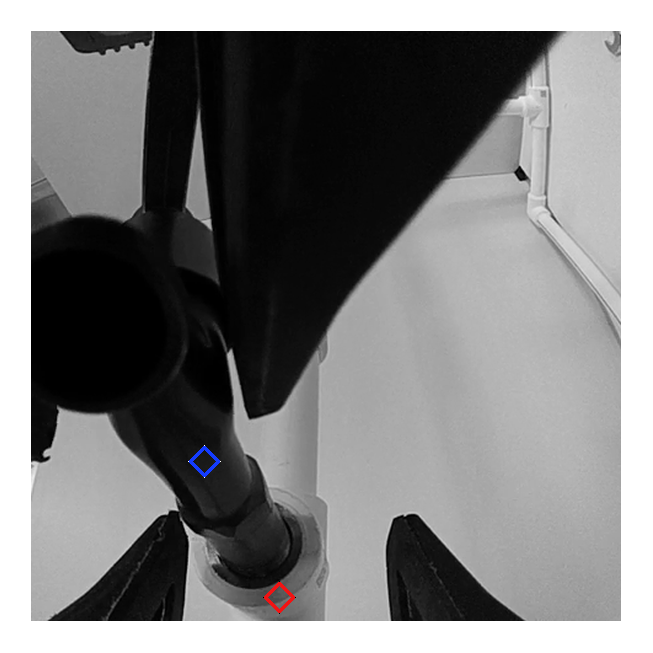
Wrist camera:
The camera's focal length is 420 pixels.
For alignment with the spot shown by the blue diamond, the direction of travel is left.
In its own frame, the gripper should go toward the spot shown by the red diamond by 3 mm left and 26 mm down.
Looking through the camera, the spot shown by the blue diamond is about 64 mm away.
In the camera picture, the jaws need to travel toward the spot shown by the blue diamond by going up.
